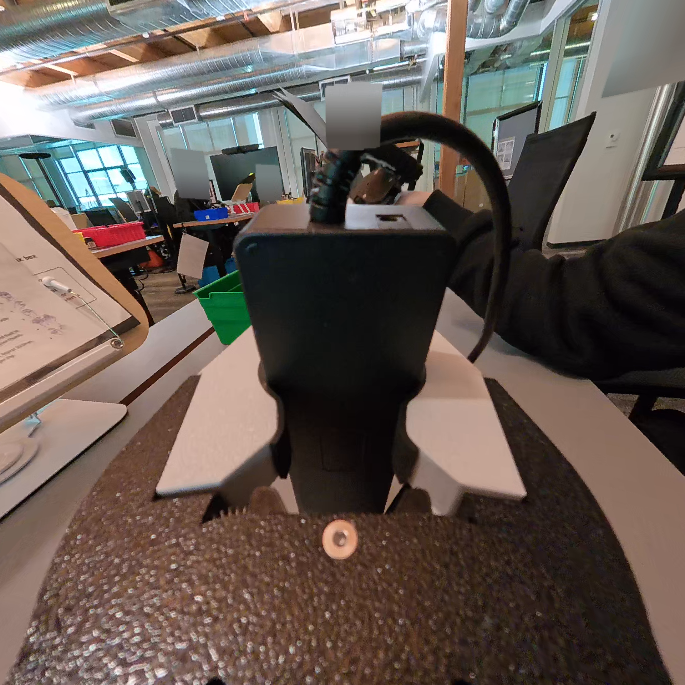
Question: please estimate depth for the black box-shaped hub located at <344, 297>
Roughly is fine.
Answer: Around 7 centimetres.

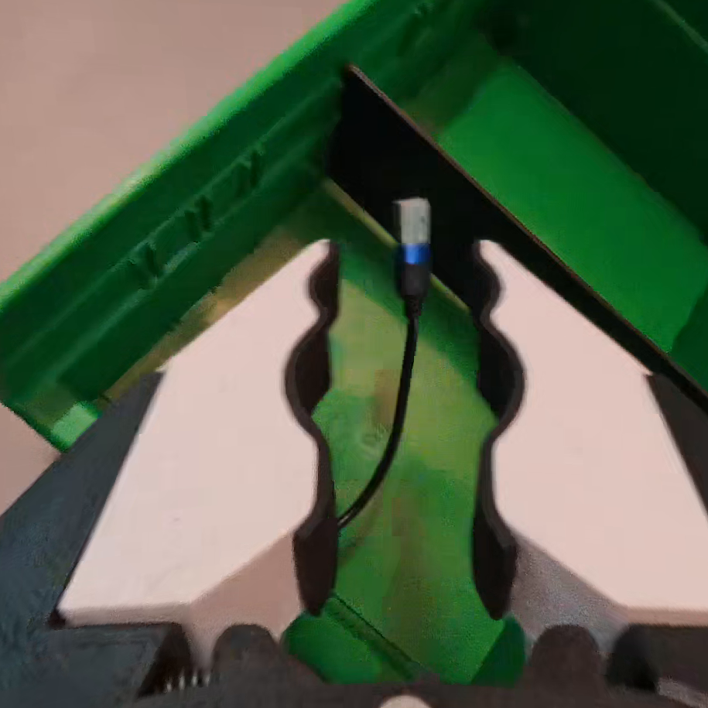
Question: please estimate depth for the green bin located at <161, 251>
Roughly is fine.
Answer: Around 20 centimetres.

